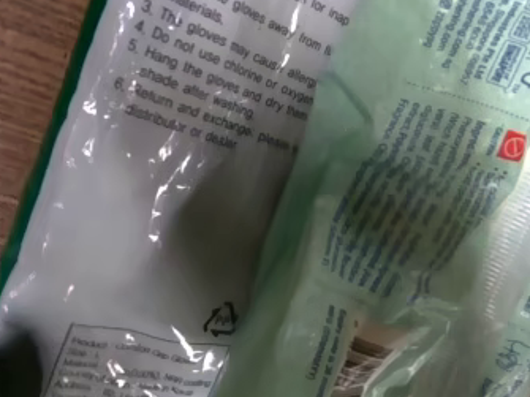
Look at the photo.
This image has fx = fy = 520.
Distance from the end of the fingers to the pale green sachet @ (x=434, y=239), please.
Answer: ~33 mm
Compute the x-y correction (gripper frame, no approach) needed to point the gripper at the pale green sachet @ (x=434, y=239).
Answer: right: 24 mm / up: 20 mm
